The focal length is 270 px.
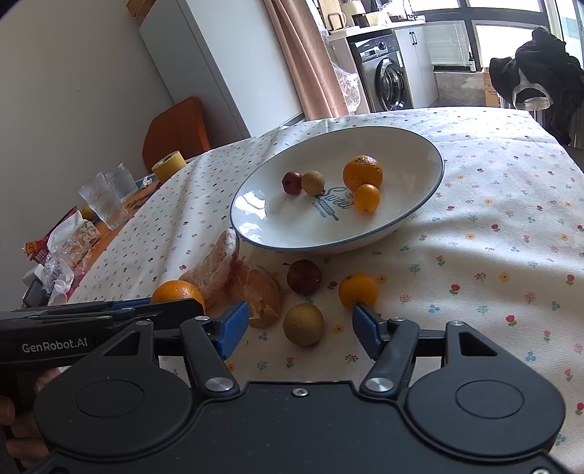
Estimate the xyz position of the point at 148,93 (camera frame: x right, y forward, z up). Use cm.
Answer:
(-81.3, 113.7, 79.4)

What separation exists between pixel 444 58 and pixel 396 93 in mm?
1089

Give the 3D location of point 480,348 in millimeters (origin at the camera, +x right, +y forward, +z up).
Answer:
(57, 68, -34)

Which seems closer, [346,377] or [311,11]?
[346,377]

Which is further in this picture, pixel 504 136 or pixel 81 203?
pixel 81 203

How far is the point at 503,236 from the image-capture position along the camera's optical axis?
6.71 inches

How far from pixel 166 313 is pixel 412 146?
0.261 m

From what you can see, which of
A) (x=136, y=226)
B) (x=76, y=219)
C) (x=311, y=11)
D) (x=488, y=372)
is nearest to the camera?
(x=488, y=372)

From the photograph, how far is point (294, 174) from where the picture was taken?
29.5cm

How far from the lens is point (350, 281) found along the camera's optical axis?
0.174 m

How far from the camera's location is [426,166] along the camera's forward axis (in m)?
0.225

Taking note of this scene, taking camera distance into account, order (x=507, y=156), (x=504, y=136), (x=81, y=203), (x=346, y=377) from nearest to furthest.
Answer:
(x=346, y=377), (x=507, y=156), (x=504, y=136), (x=81, y=203)

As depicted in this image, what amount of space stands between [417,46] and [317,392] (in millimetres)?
2645

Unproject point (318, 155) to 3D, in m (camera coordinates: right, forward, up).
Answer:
(0.023, 0.324, 0.106)

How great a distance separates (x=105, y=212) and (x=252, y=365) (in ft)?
1.753

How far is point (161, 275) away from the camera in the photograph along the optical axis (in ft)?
0.966

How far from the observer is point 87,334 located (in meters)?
0.087

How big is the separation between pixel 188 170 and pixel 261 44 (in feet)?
2.626

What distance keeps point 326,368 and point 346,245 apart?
8.1 cm

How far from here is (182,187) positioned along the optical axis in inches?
19.78

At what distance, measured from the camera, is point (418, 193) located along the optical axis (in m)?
0.209

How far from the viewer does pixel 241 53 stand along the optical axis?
90.6cm
